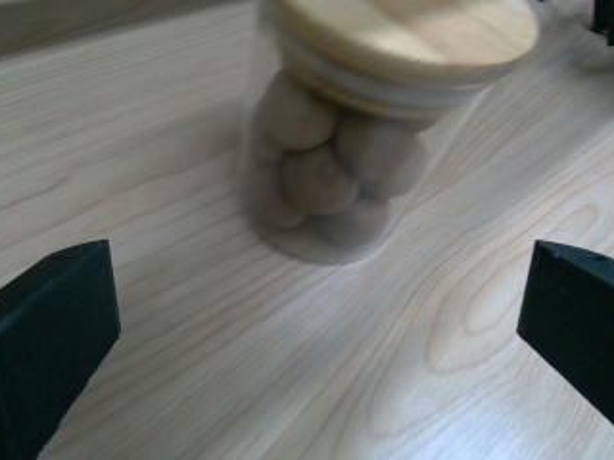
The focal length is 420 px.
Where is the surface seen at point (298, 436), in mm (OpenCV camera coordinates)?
(-3, 65, 130)

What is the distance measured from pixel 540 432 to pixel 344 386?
0.073 meters

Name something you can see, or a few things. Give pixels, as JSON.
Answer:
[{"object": "jar", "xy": [338, 163]}]

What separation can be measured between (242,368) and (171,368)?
0.023 metres

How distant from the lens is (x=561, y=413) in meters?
0.159

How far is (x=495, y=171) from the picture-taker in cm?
22.6

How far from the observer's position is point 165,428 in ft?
0.392

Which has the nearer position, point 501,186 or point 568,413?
point 568,413

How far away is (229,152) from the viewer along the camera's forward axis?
190mm

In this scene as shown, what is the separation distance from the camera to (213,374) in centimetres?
13.1

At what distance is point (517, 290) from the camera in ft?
0.609

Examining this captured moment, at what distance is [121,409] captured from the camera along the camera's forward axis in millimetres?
119

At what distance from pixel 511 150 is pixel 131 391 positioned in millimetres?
223

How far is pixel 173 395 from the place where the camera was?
125 mm

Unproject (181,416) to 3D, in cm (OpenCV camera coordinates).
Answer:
(-3.8, 5.6, 12.2)

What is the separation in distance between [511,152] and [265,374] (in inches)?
7.29

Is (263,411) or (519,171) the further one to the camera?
(519,171)
